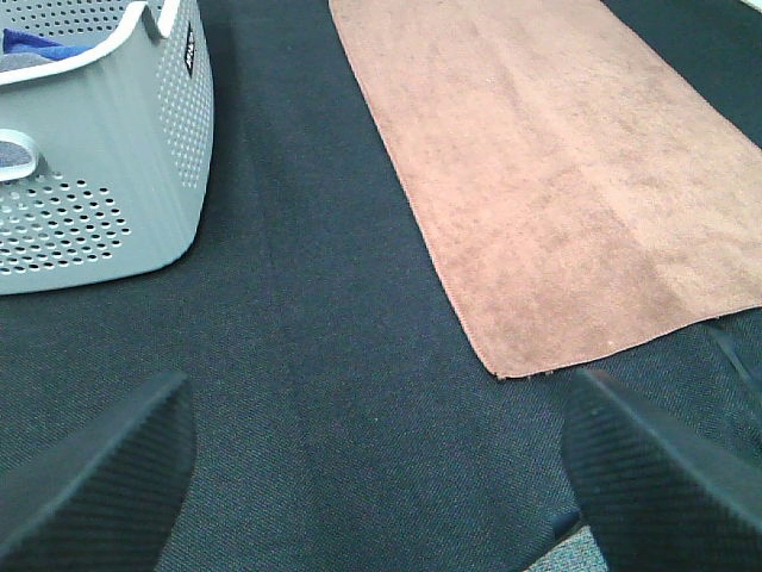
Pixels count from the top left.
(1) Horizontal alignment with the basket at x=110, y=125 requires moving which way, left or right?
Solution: Left.
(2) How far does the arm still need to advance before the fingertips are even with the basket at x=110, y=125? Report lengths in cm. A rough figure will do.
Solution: 25 centimetres.
